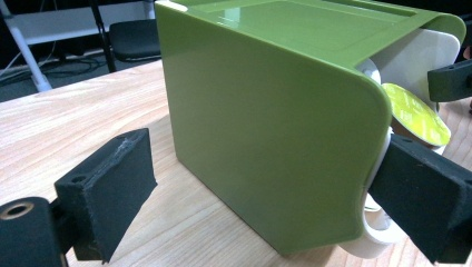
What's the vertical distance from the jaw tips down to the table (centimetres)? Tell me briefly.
I'd estimate 8.3cm.
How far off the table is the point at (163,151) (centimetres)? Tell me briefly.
Its height is 0.0cm.
